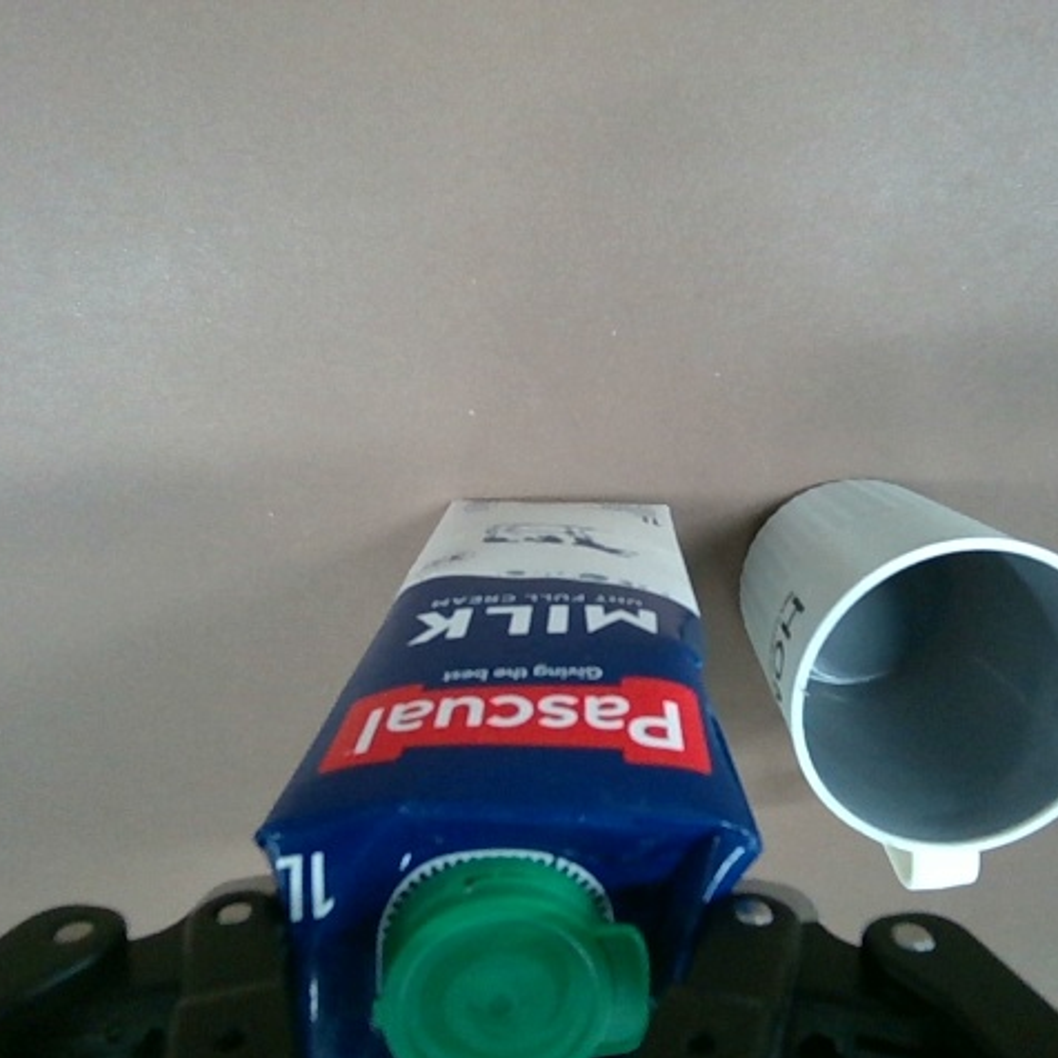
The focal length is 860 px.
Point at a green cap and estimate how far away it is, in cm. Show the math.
Pixel: (507, 987)
Edge pixels: (383, 961), (647, 961)
Size in pixels = 647 - 383 = 264 px
Physical size ≈ 3.2 cm
Distance from the camera = focal length · physical size / size in pixels = 860 · 3.2 / 264 = 10.4 cm
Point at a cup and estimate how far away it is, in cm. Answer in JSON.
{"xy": [952, 683], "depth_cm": 27.9}
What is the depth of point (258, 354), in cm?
28.4
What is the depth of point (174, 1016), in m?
0.087
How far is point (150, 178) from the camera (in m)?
0.272
